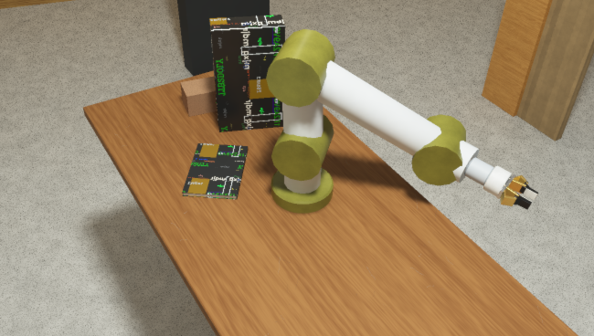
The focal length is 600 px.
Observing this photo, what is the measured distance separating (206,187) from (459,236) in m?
0.55

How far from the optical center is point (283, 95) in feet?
3.62

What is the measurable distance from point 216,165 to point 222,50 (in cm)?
26.1

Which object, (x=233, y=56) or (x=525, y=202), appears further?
(x=233, y=56)

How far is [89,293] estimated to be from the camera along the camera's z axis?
6.949 ft

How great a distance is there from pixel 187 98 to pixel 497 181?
0.78 meters

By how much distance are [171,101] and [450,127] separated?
751mm

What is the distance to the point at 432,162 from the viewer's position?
1.20 meters

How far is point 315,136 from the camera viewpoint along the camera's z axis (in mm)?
1185

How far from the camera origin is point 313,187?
1275 mm

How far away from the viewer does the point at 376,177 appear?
4.499ft

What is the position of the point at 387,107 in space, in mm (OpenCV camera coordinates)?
(175, -118, 1148)

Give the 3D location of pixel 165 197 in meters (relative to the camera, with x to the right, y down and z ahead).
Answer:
(-0.285, 0.064, 1.308)

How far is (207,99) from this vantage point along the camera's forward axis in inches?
60.06

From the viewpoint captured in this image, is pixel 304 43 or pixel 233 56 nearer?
pixel 304 43

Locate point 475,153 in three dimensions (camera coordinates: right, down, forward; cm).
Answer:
(36.7, -2.9, 120.9)

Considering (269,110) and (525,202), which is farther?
(269,110)

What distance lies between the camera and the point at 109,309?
207.0 cm

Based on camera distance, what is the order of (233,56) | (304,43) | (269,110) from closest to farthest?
(304,43) → (233,56) → (269,110)

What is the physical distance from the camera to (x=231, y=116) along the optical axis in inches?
57.64

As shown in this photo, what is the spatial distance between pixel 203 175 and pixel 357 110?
41.1 centimetres

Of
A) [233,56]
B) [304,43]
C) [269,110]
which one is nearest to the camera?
[304,43]

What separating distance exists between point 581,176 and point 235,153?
6.201ft
